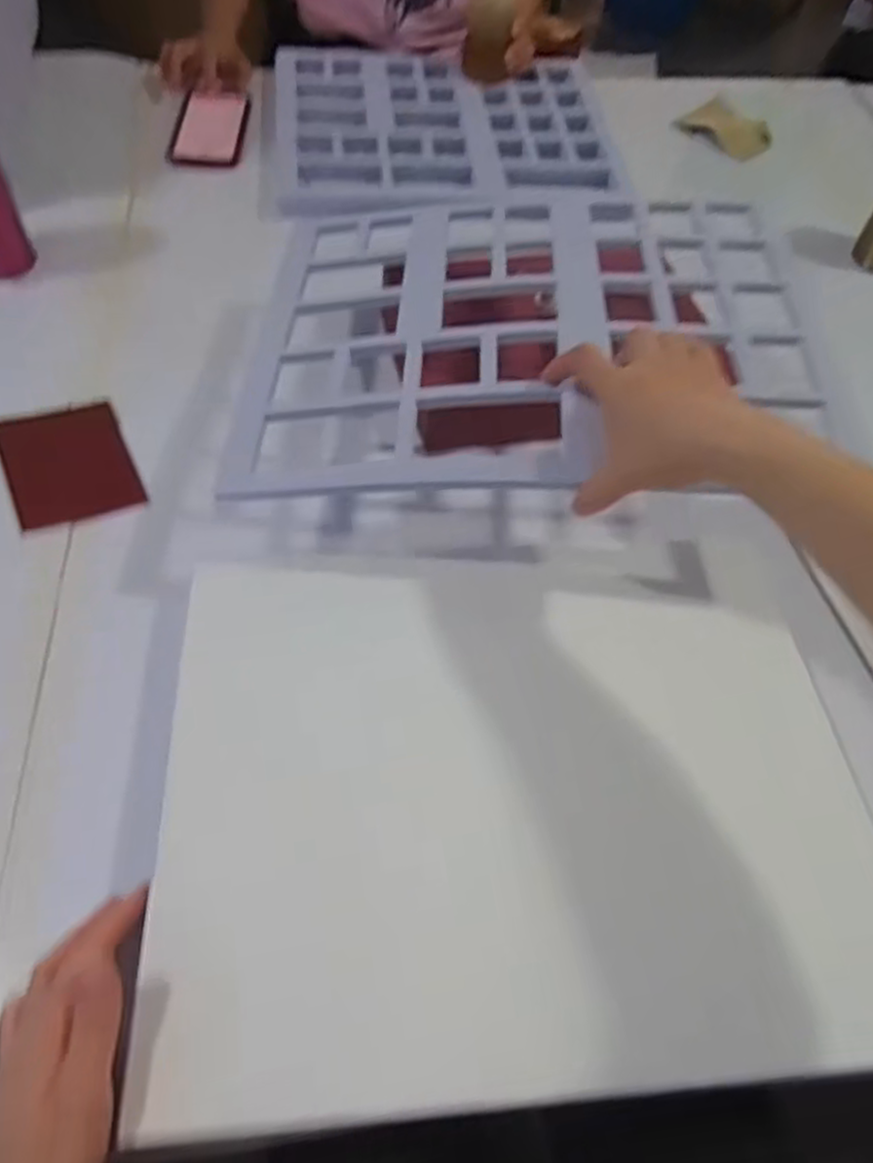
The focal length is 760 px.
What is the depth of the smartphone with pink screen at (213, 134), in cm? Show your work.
Edges: (174, 129), (245, 129)
Actual size ≈ 9.2 cm
Size in pixels = 245 − 174 = 71 px
Distance from the camera = focal length × actual size / size in pixels = 760 × 9.2 / 71 = 98.5 cm
